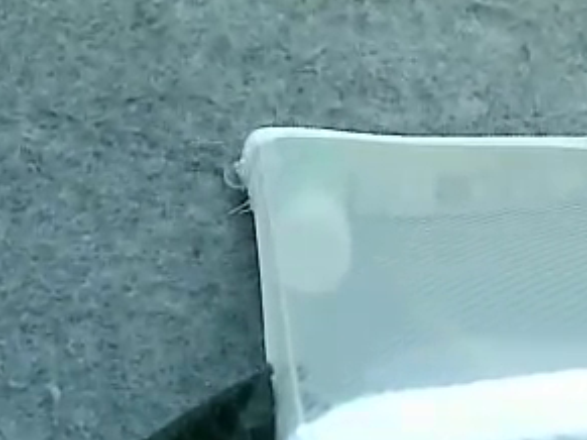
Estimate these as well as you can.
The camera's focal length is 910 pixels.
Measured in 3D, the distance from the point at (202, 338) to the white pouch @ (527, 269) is 10.4 centimeters.
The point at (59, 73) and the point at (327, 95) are 8.8 centimeters apart.
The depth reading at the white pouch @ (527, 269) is 26.9 centimeters.
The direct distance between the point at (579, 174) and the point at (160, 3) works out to 14.8 centimeters.
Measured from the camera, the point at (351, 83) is 30.4 centimeters away.
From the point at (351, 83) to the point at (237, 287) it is 7.7 centimeters.
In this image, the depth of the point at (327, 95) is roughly 30.3 centimeters.
